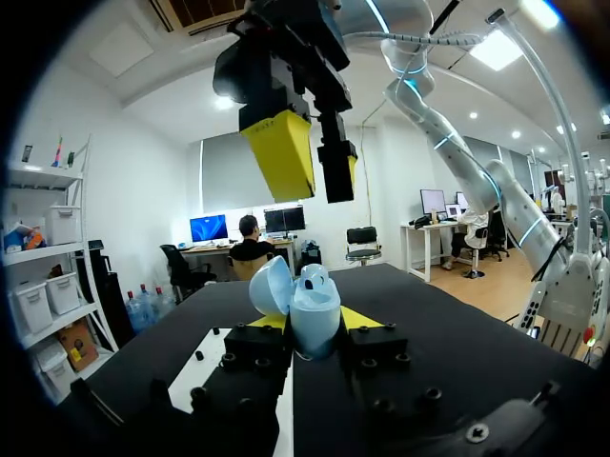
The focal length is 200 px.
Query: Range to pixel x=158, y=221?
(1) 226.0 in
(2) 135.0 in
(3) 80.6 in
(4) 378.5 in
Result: 3
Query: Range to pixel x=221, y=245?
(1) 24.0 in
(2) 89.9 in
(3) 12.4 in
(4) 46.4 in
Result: 2
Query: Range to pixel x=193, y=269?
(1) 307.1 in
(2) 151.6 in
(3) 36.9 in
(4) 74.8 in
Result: 4
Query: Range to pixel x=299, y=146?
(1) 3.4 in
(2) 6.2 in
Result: 1
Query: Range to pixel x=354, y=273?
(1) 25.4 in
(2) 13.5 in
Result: 1
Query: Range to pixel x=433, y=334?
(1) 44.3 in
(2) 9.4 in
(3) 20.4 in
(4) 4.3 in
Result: 2
